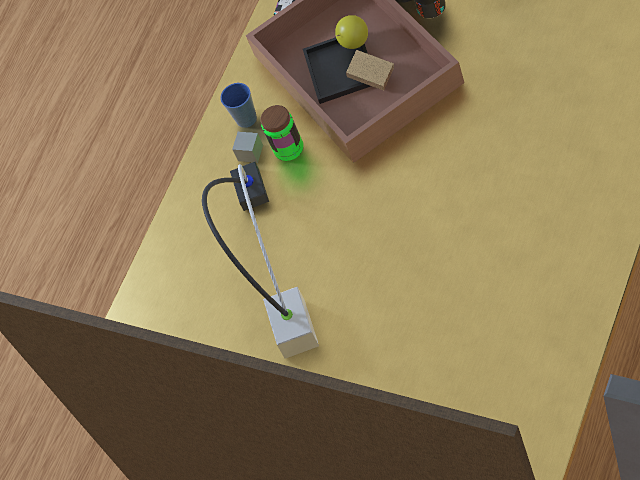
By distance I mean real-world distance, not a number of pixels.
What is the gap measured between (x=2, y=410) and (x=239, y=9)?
132.2 centimetres

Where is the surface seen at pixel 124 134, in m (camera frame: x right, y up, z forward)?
(-0.537, 0.290, 4.427)

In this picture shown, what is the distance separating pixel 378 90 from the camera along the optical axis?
351.8 cm

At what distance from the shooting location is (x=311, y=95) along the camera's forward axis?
3.555 m

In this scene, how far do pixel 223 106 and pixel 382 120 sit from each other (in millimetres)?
406

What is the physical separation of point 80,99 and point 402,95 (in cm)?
134.2

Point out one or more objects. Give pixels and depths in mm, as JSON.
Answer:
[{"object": "cup", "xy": [239, 104], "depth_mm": 3559}, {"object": "jar", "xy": [281, 133], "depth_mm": 3393}]

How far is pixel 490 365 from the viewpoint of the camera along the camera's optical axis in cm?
311.7

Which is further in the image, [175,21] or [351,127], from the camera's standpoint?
[175,21]

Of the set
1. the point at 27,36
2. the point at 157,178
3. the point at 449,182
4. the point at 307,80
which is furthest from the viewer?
the point at 27,36

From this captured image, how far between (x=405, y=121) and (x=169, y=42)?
1.305m

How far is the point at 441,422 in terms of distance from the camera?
2595 mm

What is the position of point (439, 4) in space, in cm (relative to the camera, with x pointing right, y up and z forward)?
(26.4, 52.0, 355.9)

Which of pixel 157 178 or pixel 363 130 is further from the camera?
pixel 157 178

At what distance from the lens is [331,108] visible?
3523 millimetres

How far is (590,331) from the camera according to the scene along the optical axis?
3.104 meters

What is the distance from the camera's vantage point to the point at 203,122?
3.592 m

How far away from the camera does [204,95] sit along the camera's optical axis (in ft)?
14.536
